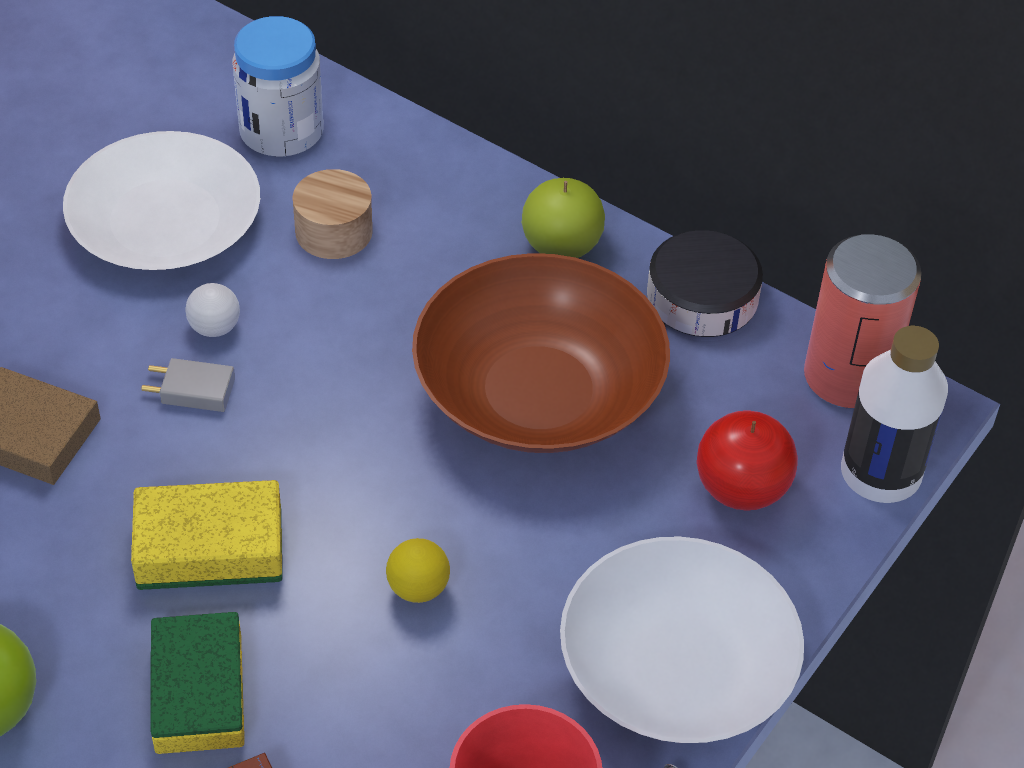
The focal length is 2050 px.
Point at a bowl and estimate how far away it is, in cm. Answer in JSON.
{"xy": [682, 639], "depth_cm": 136.0}
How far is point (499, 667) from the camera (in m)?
1.347
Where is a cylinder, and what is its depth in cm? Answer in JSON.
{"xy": [332, 214], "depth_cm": 155.7}
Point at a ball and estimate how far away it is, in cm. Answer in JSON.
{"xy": [418, 570], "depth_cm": 134.8}
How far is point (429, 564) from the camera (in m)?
1.350
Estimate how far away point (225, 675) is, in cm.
130.7
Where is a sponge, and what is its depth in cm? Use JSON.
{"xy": [207, 535], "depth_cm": 136.9}
